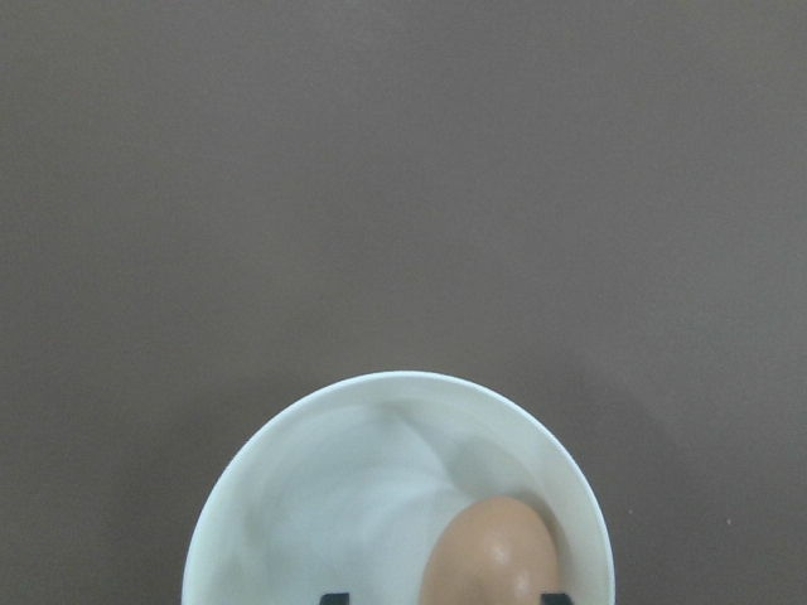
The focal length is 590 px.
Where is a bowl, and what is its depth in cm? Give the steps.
Location: (254, 506)
Opposite edges: (213, 488), (590, 488)
Apparent span = 590 - 213 = 377 px
Real span ~ 10.7 cm
Depth = focal length * real span / apparent span = 590 * 10.7 / 377 = 16.7 cm
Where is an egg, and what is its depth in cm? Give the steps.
Location: (491, 555)
Opposite edges: (434, 550), (556, 550)
Apparent span = 556 - 434 = 122 px
Real span ~ 3.8 cm
Depth = focal length * real span / apparent span = 590 * 3.8 / 122 = 18.4 cm
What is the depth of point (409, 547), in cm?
20.0
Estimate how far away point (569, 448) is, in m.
0.217
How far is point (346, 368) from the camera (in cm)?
21.0
